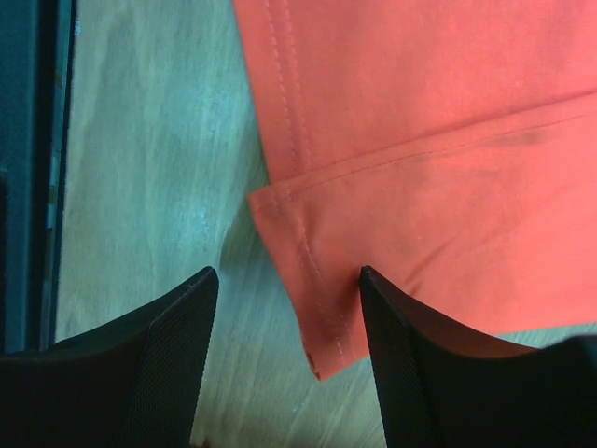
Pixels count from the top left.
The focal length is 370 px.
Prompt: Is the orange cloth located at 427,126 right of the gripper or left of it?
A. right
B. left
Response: A

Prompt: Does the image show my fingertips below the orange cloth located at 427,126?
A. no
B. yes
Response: B

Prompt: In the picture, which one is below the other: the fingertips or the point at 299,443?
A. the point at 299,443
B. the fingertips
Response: A

